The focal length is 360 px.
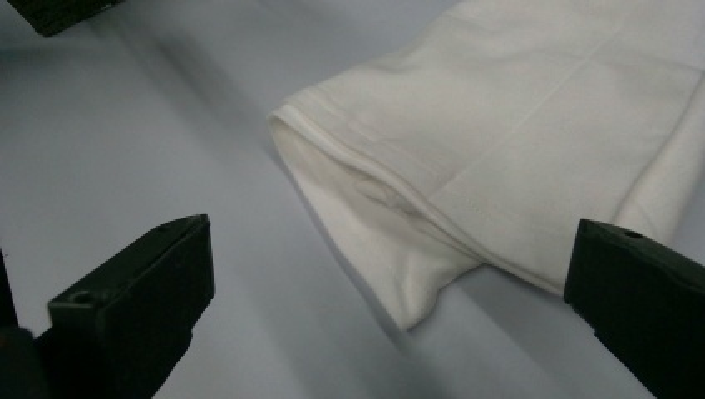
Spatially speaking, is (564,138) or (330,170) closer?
(564,138)

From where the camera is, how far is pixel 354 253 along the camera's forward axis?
15.4cm

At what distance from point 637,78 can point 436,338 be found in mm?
131

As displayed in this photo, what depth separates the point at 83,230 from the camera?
0.622 ft

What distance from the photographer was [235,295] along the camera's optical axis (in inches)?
6.27

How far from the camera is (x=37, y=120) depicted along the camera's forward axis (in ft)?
0.79

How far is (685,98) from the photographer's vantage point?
131 millimetres

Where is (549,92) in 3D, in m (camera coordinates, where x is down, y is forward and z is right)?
(-0.048, 0.157, 0.087)

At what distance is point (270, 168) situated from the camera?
192mm

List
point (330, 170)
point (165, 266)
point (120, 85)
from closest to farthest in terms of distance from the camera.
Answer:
point (165, 266), point (330, 170), point (120, 85)

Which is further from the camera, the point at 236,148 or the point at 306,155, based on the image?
the point at 236,148

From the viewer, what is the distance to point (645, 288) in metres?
0.06

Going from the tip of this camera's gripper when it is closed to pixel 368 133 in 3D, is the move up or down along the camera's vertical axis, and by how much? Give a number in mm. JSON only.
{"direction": "up", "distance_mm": 38}

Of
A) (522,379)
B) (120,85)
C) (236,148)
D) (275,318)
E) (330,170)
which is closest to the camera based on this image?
(522,379)

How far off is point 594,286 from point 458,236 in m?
0.06

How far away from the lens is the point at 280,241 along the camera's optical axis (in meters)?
0.17

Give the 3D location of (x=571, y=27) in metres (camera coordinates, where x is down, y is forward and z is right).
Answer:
(-0.083, 0.171, 0.105)

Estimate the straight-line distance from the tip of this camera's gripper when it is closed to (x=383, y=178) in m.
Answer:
0.04

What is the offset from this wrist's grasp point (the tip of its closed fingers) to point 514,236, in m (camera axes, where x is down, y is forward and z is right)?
(0.005, 0.015, 0.049)

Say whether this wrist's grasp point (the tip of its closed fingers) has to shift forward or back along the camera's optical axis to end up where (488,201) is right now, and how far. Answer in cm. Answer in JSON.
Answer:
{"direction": "forward", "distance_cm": 2.3}

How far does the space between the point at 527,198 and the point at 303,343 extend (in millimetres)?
103

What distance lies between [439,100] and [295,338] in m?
0.12

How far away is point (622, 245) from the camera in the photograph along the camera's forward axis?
7.0 centimetres

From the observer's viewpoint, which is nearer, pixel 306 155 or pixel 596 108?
pixel 596 108

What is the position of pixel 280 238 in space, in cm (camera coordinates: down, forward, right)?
(1.8, 17.0, -3.3)

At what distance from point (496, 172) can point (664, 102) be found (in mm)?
66

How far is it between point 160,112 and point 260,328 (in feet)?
0.52
